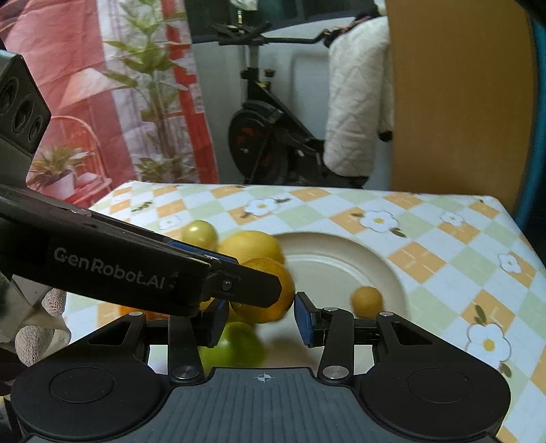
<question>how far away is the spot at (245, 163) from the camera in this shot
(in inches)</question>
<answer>54.5 in</answer>
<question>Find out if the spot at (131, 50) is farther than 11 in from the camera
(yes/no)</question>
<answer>yes</answer>
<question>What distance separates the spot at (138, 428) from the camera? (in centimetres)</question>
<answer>3.5 cm</answer>
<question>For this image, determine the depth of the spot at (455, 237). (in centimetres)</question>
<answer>26.3 cm</answer>
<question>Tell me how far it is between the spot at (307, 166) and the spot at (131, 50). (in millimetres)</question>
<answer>919 mm</answer>
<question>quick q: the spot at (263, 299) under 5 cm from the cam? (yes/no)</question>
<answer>no</answer>
